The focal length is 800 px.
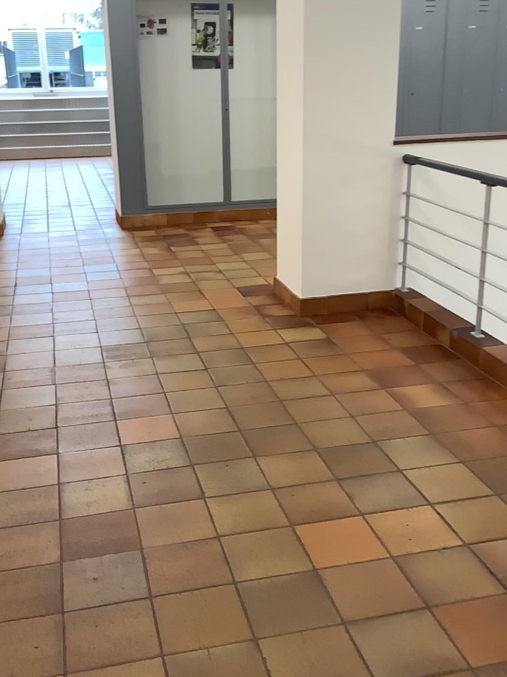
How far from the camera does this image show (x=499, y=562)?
249cm

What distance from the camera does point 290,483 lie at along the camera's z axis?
2.97m

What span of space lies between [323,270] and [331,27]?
139 cm

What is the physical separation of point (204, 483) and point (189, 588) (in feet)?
2.09

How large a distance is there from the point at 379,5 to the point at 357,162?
869 millimetres

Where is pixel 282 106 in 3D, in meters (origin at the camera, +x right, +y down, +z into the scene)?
(0.17, -1.34, 4.57)

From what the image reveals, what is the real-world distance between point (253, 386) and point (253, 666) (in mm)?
1883

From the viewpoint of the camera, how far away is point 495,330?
3.99 metres

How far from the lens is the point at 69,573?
2.45 metres

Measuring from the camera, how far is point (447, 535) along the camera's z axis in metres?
2.62

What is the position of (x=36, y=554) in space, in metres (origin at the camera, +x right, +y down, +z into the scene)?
(-0.69, 0.69, 2.54)

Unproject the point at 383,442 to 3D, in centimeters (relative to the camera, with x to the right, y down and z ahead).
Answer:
(53, 42, 327)

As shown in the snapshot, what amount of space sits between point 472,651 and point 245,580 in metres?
0.67

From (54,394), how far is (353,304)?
2010 mm

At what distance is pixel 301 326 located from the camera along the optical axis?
4620 millimetres

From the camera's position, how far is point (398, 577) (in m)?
2.42

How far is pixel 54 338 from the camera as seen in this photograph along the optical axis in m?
4.50

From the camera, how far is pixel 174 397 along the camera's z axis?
3.75m
